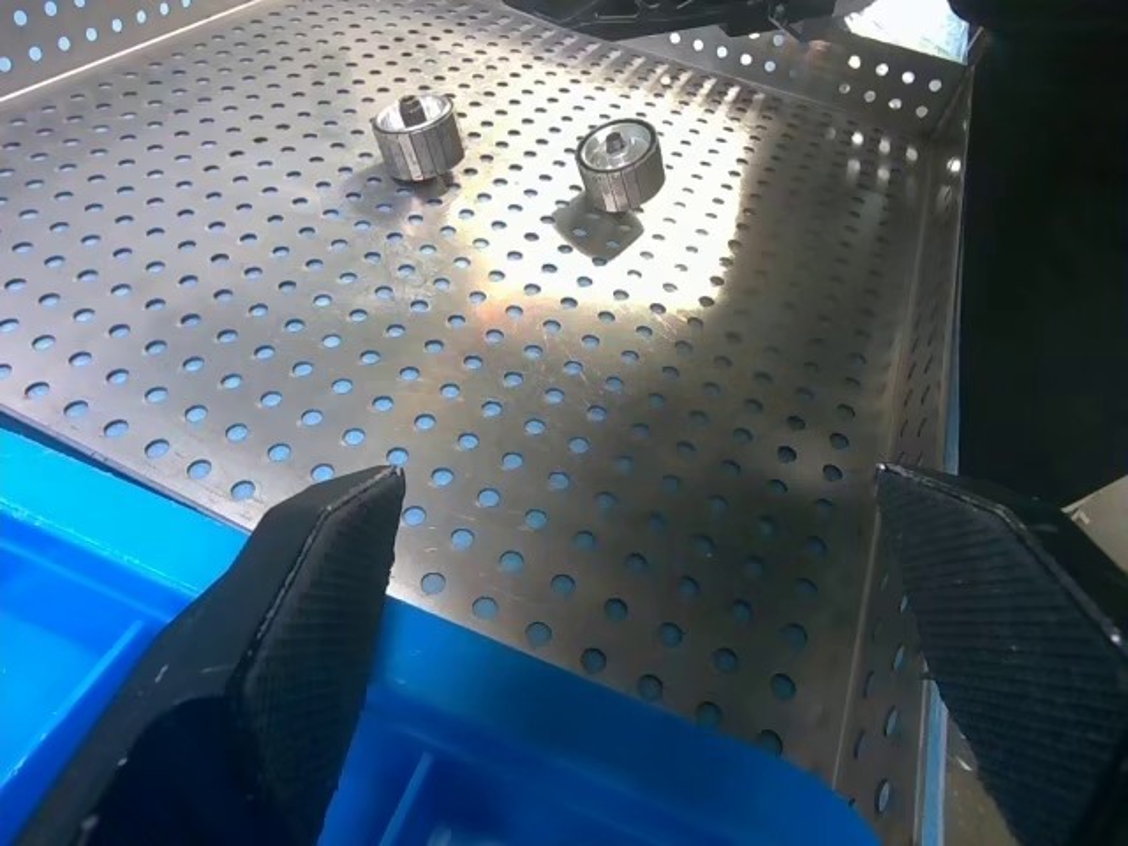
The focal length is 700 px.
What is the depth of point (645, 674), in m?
0.170
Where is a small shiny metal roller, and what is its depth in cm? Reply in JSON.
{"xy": [621, 154], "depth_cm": 30.2}
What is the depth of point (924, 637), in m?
0.087
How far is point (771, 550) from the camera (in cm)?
19.9
